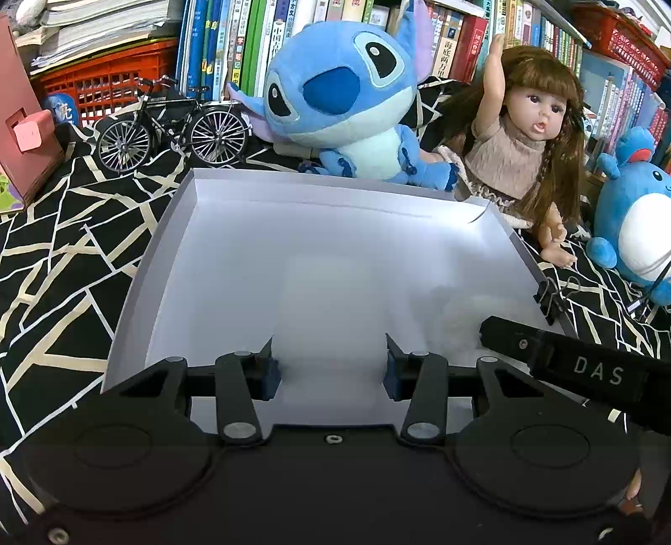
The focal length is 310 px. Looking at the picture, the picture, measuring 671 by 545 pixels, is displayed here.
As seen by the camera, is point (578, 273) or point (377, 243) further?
point (578, 273)

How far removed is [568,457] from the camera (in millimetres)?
40

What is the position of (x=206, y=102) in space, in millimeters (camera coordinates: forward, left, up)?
(291, 140, 178)

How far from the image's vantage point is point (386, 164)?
0.282m

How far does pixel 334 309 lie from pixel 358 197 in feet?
0.388

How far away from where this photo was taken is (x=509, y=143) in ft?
0.944

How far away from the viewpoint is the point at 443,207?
11.42 inches

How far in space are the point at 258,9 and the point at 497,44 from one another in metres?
0.262

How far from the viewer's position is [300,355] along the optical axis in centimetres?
17.3

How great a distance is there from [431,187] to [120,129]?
0.334 metres

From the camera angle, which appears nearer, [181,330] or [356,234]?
[181,330]

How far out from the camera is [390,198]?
0.280 metres

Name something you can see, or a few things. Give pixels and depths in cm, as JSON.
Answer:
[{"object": "doll", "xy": [529, 147], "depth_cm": 27.9}, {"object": "blue plush", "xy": [348, 101], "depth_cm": 22.9}]

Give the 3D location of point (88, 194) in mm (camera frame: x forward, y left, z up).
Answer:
(248, 257, 73)

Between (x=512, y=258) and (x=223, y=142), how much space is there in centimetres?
32.1

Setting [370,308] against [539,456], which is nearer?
[539,456]

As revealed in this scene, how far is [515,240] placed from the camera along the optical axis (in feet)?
0.865

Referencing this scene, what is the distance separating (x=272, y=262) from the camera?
22.1 cm
